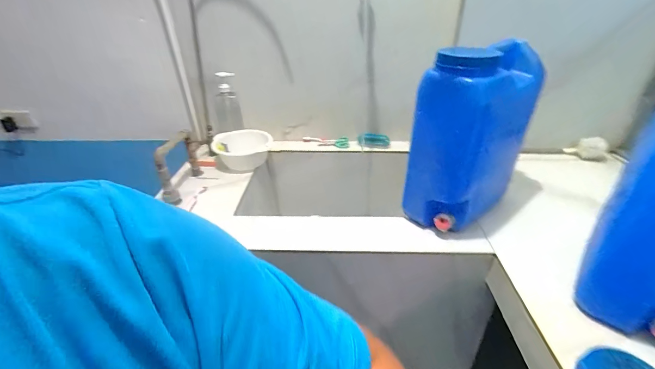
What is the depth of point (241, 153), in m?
1.07
